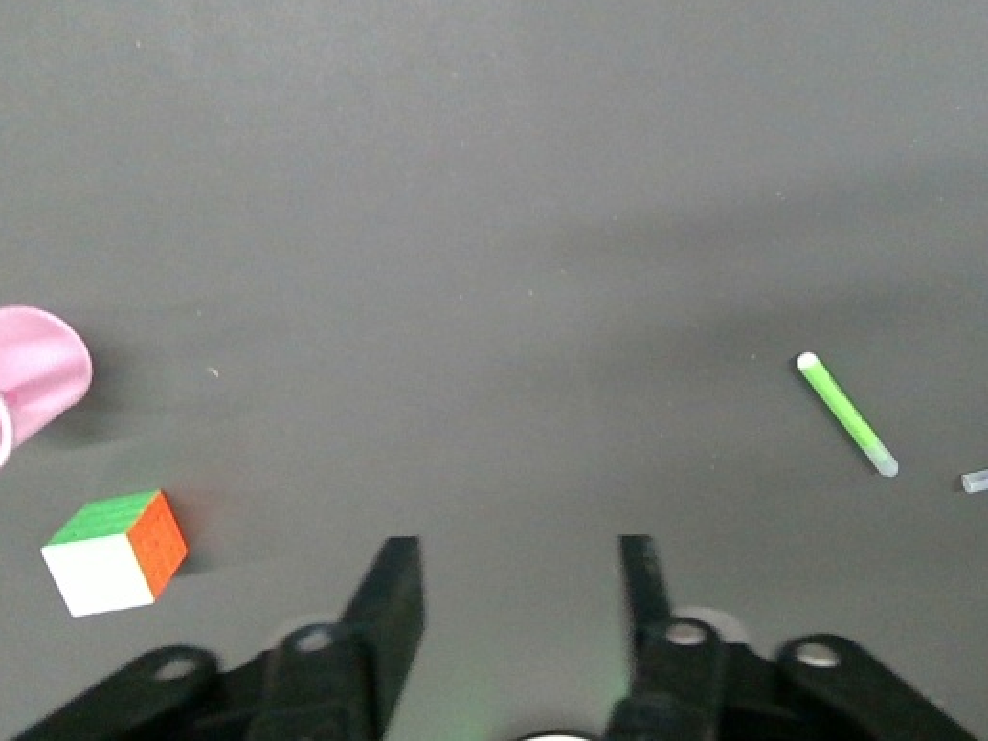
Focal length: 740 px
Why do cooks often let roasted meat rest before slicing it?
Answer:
Resting helps the meat hold on to its juices when it is cut.
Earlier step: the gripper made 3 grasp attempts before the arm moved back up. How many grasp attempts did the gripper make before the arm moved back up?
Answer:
3 attempts
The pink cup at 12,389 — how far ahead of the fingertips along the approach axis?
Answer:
28.7 centimetres.
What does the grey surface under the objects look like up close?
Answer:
It is a plain matte grey with a few tiny pale specks scattered over it.
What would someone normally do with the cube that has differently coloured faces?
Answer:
It is a puzzle that people twist and turn to get each face to a single colour.
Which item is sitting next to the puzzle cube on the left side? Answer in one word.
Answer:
Cup
